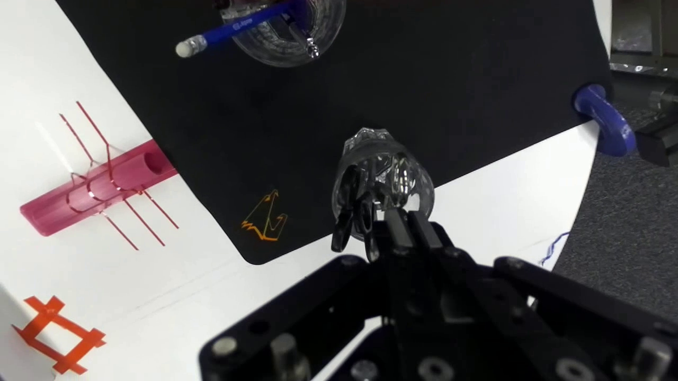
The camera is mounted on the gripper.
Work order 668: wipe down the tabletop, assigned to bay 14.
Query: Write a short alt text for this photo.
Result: Robot gripper over a table with clear containers
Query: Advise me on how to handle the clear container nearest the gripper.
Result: Grip gently and keep it upright.
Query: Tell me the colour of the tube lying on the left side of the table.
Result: The tube is pink.
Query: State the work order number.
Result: Work order 668
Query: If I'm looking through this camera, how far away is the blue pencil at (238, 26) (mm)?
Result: The depth is 220 millimetres.
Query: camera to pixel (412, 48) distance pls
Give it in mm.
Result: Somewhere near 343 millimetres.
